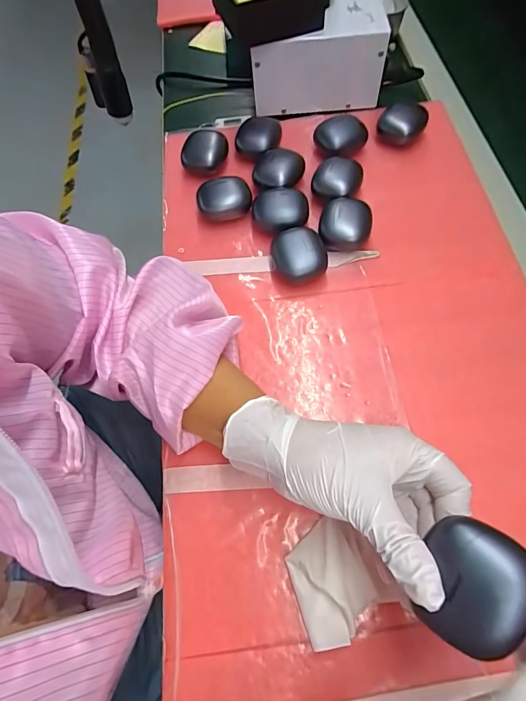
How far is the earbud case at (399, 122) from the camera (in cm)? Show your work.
Edge pixels: (376, 125), (427, 125)
True size: about 5.9 cm
Size in the image = 427 - 376 = 51 px
Focal length: about 390 px
Depth = focal length * true size / size in the image = 390 * 5.9 / 51 = 45.1 cm
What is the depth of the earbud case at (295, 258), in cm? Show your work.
Edge pixels: (270, 255), (327, 255)
True size: about 5.6 cm
Size in the image = 327 - 270 = 57 px
Depth = focal length * true size / size in the image = 390 * 5.6 / 57 = 38.3 cm
